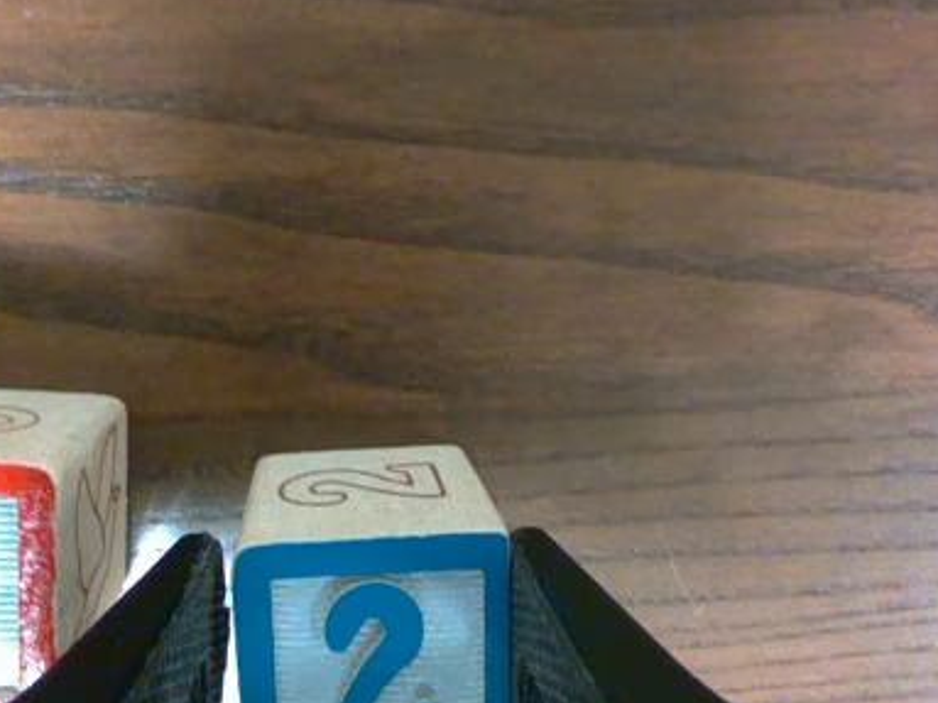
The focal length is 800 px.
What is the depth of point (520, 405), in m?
0.11
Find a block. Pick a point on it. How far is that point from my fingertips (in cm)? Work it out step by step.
Where the fingertips would meet: at (350, 592), depth ≈ 9.5 cm
Block: at (373, 535), depth ≈ 8.2 cm
Ahead = object depth - fingertip depth = 8.2 - 9.5 = -1.3 cm
Right of the fingertips ≈ 0.2 cm
Down from the fingertips ≈ -1.1 cm
Distance = sqrt(ahead^2 + right^2 + down^2) = sqrt((-1.3)^2 + 0.2^2 + (-1.1)^2) = 1.7 cm
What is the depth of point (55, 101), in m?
0.11
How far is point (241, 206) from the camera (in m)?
0.11
